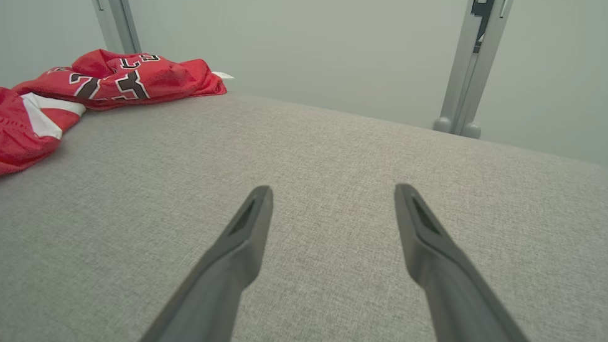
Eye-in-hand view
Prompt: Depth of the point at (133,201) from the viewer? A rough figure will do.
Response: 27 cm

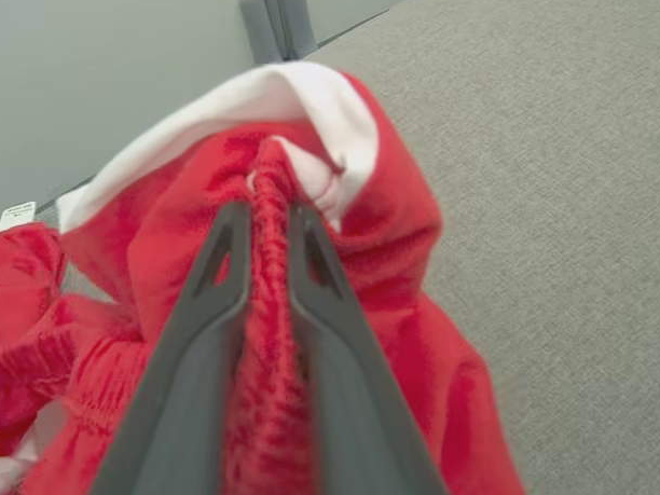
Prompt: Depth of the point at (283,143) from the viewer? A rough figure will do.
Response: 10 cm

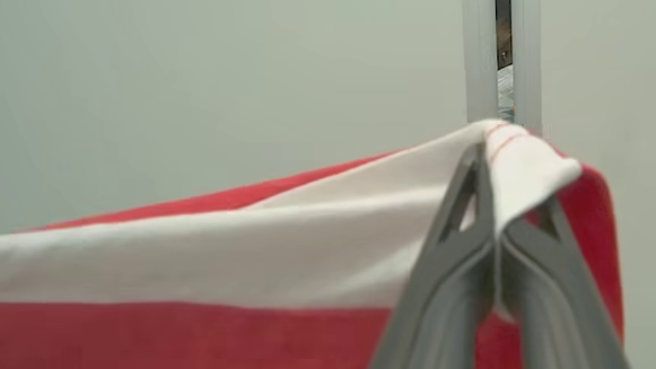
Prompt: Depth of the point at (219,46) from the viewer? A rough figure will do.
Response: 74 cm

